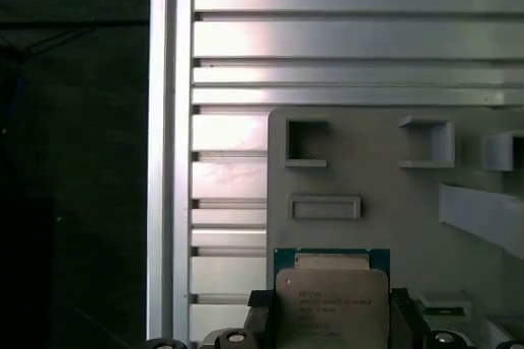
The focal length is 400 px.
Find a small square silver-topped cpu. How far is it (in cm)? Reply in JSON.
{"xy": [332, 332], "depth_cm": 15.0}
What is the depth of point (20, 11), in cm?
121.7
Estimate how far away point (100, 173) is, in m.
1.19
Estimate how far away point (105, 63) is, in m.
1.21
